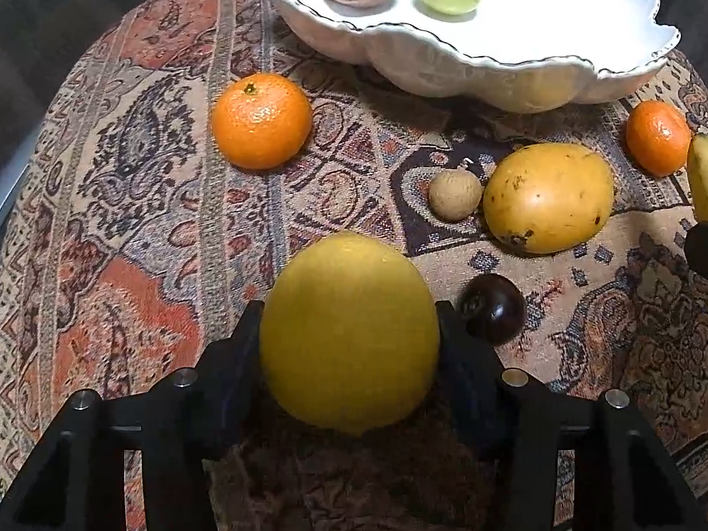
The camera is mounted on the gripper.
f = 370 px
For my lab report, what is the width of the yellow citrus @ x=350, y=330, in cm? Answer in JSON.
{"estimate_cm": 5.0}

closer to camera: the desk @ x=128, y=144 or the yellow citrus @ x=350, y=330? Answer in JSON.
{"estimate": "yellow citrus"}

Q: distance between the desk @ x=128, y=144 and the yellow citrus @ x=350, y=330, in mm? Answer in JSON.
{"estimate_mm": 181}

